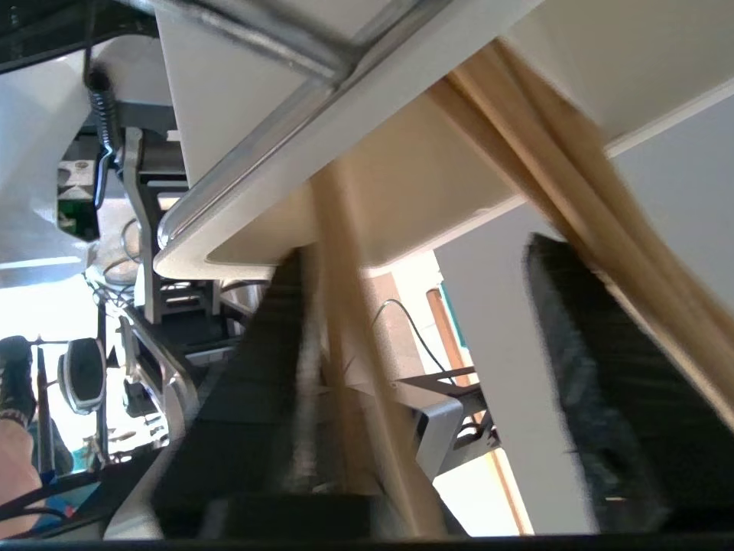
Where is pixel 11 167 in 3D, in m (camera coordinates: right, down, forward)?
(-0.397, -0.121, 0.554)

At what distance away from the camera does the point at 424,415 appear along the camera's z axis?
0.53 m

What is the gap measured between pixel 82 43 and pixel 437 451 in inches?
21.27

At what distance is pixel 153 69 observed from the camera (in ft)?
1.57

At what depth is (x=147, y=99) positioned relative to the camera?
19.90 inches

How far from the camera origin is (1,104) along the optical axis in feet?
1.59

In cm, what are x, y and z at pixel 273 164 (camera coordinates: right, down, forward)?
(-1.6, -1.9, 8.3)

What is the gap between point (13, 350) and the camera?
128.7 centimetres

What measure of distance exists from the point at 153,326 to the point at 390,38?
2.305 ft

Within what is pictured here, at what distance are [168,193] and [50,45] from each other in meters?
0.26

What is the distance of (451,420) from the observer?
552 mm

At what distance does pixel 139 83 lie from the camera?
0.49 metres

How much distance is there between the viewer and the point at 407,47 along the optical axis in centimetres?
6.6

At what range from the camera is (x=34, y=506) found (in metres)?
0.36

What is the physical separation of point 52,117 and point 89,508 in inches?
14.78

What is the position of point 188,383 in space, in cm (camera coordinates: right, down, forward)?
(-18.9, 11.3, 52.2)

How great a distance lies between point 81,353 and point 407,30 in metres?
0.43
